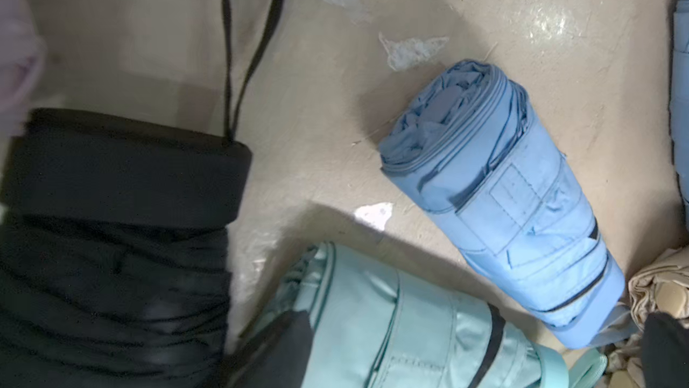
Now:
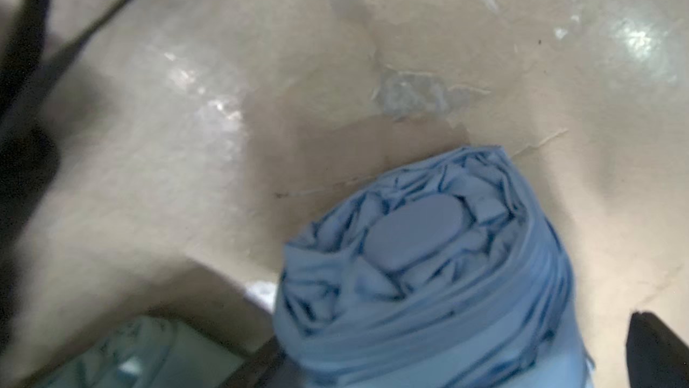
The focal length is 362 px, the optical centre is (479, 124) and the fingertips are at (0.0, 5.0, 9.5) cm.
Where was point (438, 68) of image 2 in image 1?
[416, 33]
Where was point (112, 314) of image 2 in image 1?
[284, 262]
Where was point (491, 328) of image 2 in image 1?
[494, 115]
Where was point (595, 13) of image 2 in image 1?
out of view
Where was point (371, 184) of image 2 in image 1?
[405, 110]
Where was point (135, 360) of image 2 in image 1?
[320, 251]
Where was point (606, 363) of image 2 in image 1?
[592, 192]
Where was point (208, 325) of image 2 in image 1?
[343, 243]
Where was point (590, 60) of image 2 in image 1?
out of view
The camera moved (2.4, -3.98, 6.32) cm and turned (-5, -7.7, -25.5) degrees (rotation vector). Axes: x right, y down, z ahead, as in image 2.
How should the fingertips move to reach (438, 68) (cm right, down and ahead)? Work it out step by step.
In image 1: (416, 33)
Lens distortion: small
Without the rotation = (416, 33) rotated by (5, 7.7, 25.5) degrees = (516, -8)
Parallax in x = 516 − 438 = 78 px
Pixels from centre = 516 − 479 = 37 px
Depth = (focal length × move right − pixels from centre × move ahead) / parallax = (362 × 2.4 − 37 × 6.32) / 78 = (868.8 − 233.84) / 78 = 634.96 / 78 = 8.1 cm
Right of the camera = (x − centre x) × depth / focal length = (438 − 479) × 8.1 / 362 = -0.9 cm
Down from the camera = (y − centre y) × depth / focal length = (68 − 124) × 8.1 / 362 = -1.3 cm
Offset = (right, down, depth) − fingertips = (-0.9, -1.3, 8.1) − (0.0, 5.0, 9.5) = (-0.9, -6.3, -1.4) cm
Between the fingers? no
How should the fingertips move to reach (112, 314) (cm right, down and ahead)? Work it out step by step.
In image 1: (284, 262)
Lens distortion: small
Without the rotation = (284, 262) rotated by (5, 7.7, 25.5) degrees = (315, 142)
Parallax in x = 315 − 112 = 203 px
Pixels from centre = 315 − 479 = -164 px
Depth = (focal length × move right − pixels from centre × move ahead) / parallax = (362 × 2.4 − (-164) × 6.32) / 203 = (868.8 − (-1036.48)) / 203 = 1905.28 / 203 = 9.4 cm
Right of the camera ≈ -9.6 cm
Down from the camera ≈ 4.7 cm
Offset = (right, down, depth) − fingertips = (-9.6, 4.7, 9.4) − (0.0, 5.0, 9.5) = (-9.6, -0.3, -0.1) cm
Between the fingers? no
